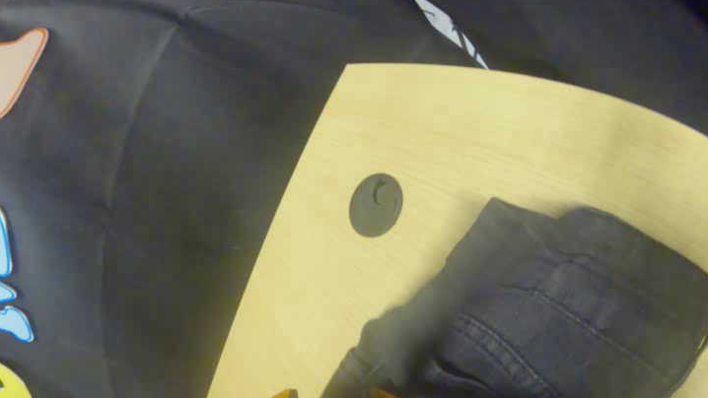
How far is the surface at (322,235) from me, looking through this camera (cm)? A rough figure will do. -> 31 cm.
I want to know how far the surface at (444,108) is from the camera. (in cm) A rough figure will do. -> 24 cm.
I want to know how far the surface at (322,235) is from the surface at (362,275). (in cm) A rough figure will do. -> 7 cm.
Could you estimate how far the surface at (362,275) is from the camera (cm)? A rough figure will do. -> 25 cm.
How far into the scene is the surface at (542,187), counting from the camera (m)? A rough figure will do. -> 0.17 m.
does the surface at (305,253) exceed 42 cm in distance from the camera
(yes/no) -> No.
